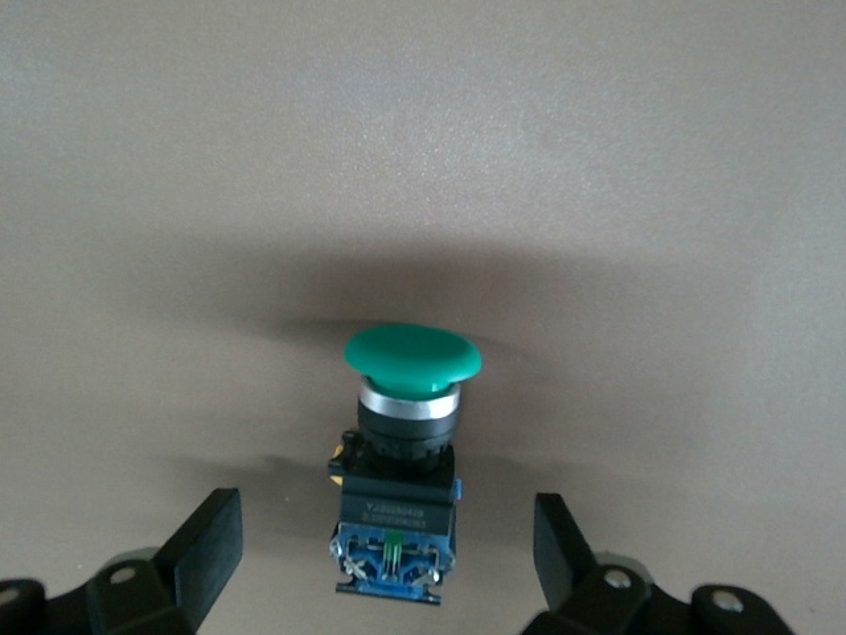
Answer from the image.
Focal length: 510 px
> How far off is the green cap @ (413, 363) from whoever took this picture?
0.142 meters.
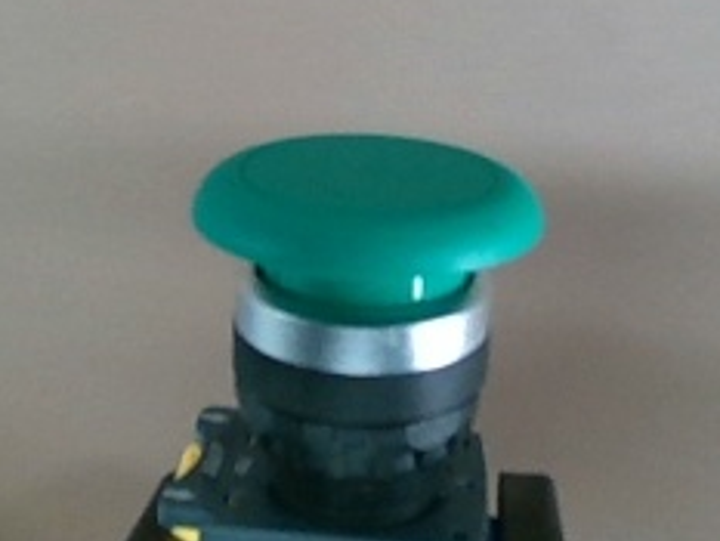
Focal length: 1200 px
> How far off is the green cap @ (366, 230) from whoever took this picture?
0.128 meters.
